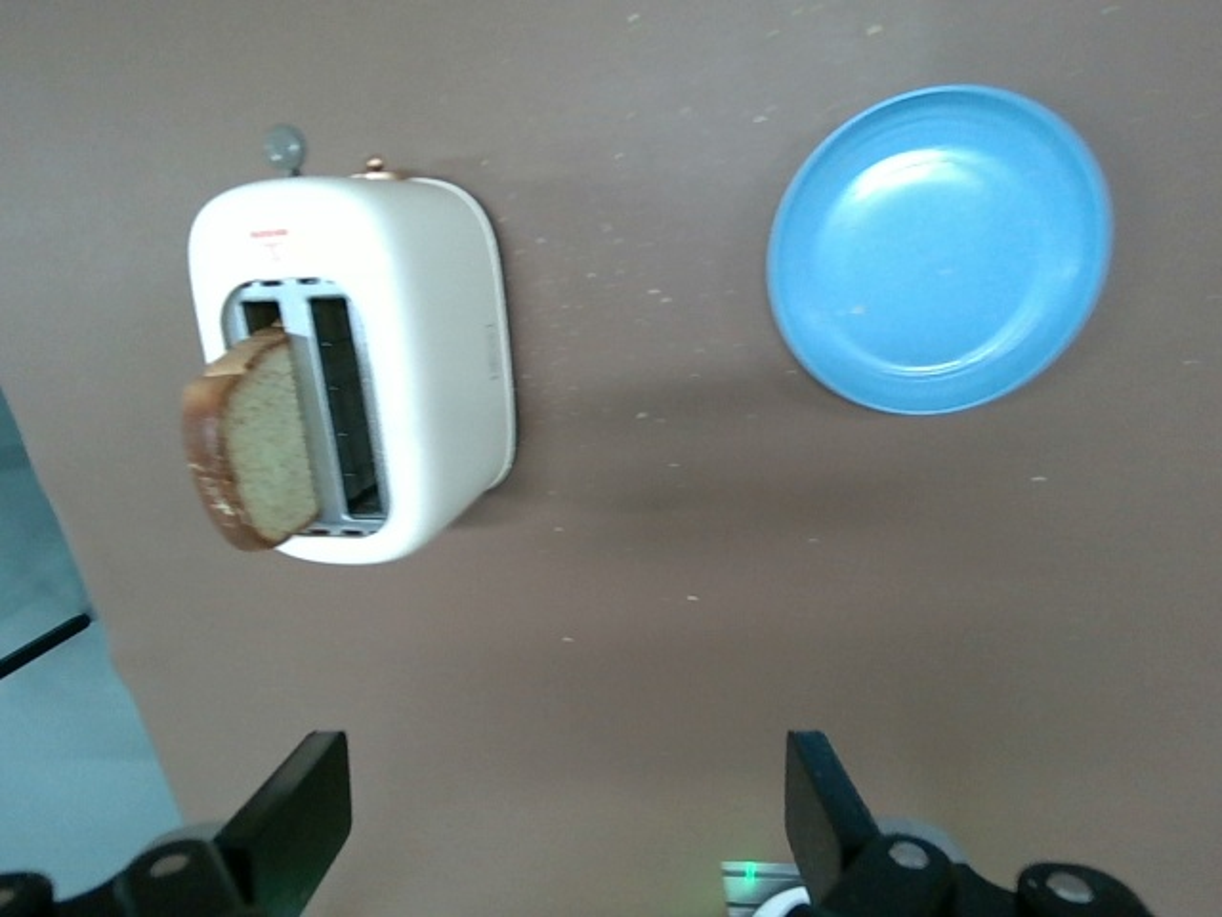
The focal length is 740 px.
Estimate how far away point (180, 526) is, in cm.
66.3
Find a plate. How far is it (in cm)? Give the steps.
Location: (940, 247)
Edges: (770, 250), (1110, 250)
Apparent size = 1110 - 770 = 340 px
Actual size ~ 20.2 cm
Distance = focal length * actual size / apparent size = 740 * 20.2 / 340 = 44.0 cm
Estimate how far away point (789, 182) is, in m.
0.484
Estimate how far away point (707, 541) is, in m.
0.575
